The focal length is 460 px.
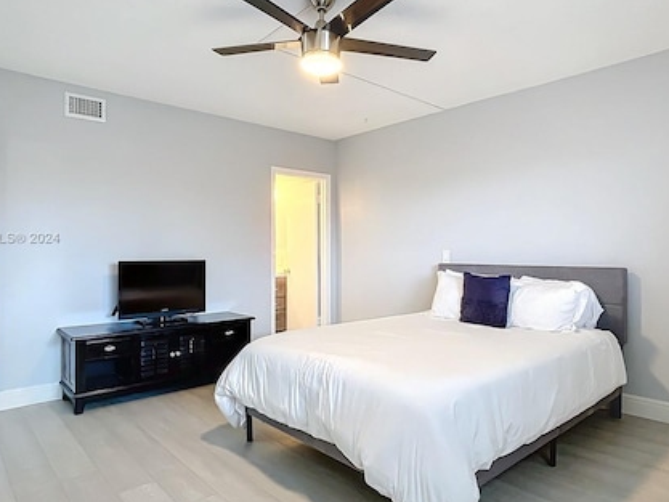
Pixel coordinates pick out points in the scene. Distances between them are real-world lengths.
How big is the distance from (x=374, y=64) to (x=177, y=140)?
7.16ft

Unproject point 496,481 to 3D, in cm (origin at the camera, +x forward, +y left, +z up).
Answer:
(242, -87, -123)

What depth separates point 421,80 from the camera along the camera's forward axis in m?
3.71

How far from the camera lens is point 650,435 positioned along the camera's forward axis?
2.90 m

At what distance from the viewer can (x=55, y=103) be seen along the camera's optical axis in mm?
3915

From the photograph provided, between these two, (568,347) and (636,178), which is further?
(636,178)

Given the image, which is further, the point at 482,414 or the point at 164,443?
the point at 164,443

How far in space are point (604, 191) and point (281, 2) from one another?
2.69 m

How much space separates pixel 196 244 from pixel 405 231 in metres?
2.17

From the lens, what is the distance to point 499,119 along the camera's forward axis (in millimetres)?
4056

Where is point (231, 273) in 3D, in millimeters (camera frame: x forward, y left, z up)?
(4939, 1064, -231)

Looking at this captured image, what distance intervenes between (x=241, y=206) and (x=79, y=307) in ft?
5.81

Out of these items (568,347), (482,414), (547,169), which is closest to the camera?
(482,414)

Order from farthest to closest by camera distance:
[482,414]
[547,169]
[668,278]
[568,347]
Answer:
[547,169] > [668,278] > [568,347] > [482,414]

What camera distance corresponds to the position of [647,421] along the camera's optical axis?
3.13 m

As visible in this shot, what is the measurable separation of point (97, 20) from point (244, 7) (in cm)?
96

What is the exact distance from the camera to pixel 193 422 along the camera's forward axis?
3363mm

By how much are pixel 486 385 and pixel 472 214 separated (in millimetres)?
2585

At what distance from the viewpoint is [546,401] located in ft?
7.42

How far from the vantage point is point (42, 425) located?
11.0 ft

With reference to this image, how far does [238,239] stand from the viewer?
16.3 ft

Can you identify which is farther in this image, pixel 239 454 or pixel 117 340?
pixel 117 340

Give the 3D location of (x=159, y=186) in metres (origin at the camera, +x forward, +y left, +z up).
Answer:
(4.45, 1.63, 0.61)
